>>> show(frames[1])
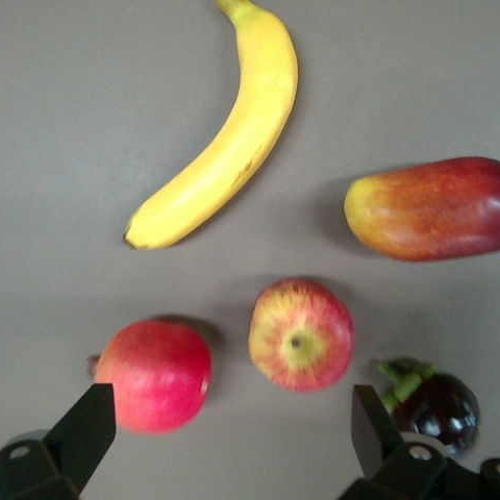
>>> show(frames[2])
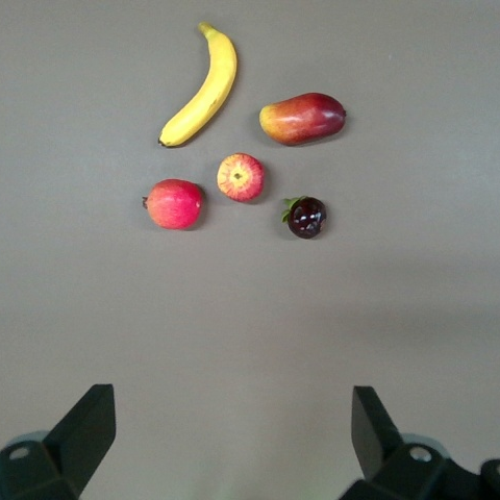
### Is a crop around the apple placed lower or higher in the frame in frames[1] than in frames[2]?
lower

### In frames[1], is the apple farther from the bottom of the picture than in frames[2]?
no

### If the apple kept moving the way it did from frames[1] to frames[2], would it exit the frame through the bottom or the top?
the top

